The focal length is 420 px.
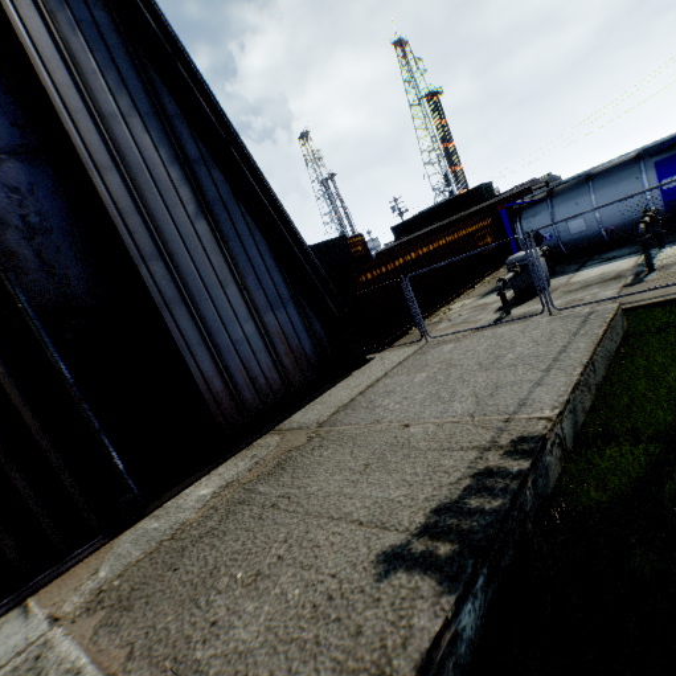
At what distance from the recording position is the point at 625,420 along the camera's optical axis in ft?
15.5

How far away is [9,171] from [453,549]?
838 cm

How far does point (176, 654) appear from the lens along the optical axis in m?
3.59

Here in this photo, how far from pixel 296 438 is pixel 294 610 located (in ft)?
14.2

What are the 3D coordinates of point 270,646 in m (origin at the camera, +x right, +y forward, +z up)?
(-0.51, 3.20, -2.40)

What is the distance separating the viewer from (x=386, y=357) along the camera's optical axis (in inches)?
434

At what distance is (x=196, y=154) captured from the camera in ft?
31.2

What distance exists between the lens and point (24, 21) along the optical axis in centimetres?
783

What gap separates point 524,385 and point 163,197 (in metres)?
7.59

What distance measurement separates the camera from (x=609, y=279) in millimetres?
11276

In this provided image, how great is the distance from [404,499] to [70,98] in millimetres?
8770

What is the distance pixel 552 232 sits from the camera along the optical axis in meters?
16.4

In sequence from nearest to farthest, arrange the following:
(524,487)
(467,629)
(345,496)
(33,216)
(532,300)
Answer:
(467,629) < (524,487) < (345,496) < (33,216) < (532,300)

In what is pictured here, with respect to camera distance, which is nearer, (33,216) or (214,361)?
(33,216)

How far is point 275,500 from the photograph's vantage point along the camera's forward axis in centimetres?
564

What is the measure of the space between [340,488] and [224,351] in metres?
4.80

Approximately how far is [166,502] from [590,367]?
714 cm

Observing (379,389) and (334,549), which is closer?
(334,549)

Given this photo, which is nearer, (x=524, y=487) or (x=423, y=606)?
(x=423, y=606)

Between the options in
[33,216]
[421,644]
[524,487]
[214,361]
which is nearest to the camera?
[421,644]

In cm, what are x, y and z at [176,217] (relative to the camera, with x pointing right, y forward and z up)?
(-319, 893, 238)

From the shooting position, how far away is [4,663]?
4.63 meters

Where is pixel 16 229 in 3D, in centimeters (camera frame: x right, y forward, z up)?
(-495, 710, 165)
